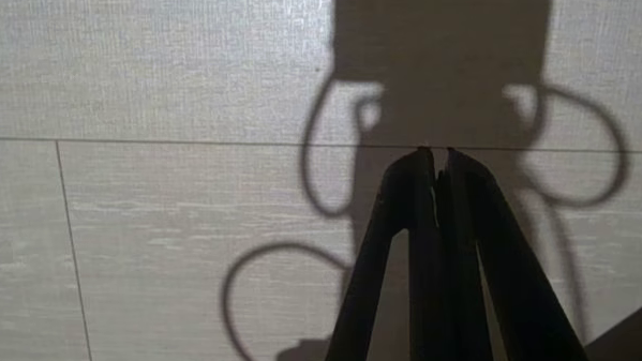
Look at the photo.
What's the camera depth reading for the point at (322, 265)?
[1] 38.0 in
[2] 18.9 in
[2]
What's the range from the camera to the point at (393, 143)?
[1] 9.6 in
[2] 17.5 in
[2]
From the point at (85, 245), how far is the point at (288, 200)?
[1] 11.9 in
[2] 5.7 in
[2]
